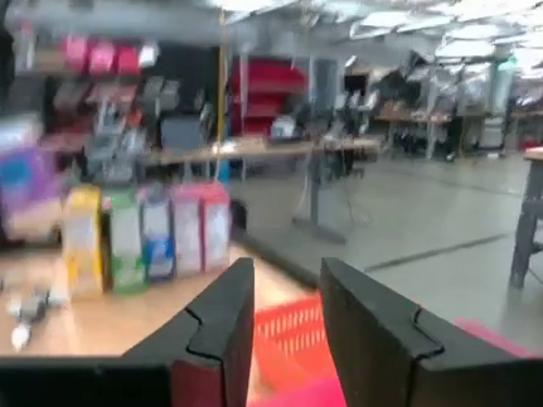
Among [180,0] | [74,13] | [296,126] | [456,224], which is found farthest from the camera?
[180,0]

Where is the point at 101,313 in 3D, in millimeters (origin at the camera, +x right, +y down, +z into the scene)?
(-208, 134, 482)

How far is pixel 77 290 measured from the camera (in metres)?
0.516

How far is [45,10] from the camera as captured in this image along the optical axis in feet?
14.722

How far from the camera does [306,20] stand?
17.870 feet

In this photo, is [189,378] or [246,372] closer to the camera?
[189,378]

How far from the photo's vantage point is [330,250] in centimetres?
305.8

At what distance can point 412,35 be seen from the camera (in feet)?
18.506

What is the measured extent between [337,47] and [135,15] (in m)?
2.677

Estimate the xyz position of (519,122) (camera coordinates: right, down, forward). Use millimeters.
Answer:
(3281, -1070, 5586)

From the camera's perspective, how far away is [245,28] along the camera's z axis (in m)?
5.250

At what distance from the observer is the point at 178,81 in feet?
10.576

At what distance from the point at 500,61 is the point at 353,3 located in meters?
2.061

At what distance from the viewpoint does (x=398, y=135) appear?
6.088 meters

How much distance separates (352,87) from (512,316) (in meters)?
3.799

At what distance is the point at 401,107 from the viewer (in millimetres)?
5946

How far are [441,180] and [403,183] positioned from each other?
22.54 inches

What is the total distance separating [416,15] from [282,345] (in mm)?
6108

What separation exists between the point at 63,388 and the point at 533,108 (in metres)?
6.578

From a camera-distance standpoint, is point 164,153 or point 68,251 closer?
point 68,251

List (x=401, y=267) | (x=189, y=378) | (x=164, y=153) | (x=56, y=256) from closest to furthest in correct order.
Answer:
1. (x=189, y=378)
2. (x=56, y=256)
3. (x=164, y=153)
4. (x=401, y=267)

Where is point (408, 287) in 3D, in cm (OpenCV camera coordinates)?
(82.0, 50.7, 249.7)

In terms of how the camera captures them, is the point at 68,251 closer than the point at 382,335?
No
